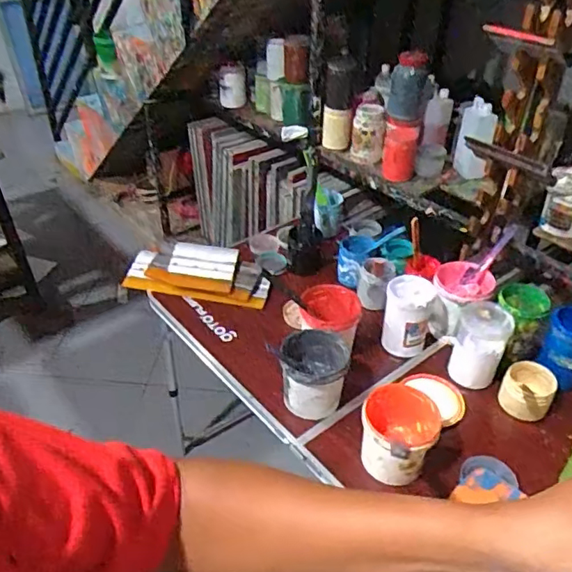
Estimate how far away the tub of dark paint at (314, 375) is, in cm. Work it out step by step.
Edges: (315, 329), (315, 421)
Physical size ≈ 17.4 cm
Apparent size = 421 - 329 = 92 px
Focal length ≈ 550 px
Depth = focal length × physical size / apparent size = 550 × 17.4 / 92 = 104.0 cm
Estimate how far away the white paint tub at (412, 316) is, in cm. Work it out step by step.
Edges: (415, 276), (396, 357)
Physical size ≈ 17.8 cm
Apparent size = √((415 - 396)² + (357 - 276)²) = 83 px
Depth = focal length × physical size / apparent size = 550 × 17.8 / 83 = 118.0 cm
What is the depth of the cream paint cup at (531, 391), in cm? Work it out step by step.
Edges: (540, 364), (514, 418)
Physical size ≈ 11.6 cm
Apparent size = √((540 - 514)² + (418 - 364)²) = 60 px
Depth = focal length × physical size / apparent size = 550 × 11.6 / 60 = 106.3 cm
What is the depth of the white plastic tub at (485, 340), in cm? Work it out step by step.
Edges: (493, 302), (468, 389)
Physical size ≈ 18.1 cm
Apparent size = √((493 - 468)² + (389 - 302)²) = 91 px
Depth = focal length × physical size / apparent size = 550 × 18.1 / 91 = 109.4 cm
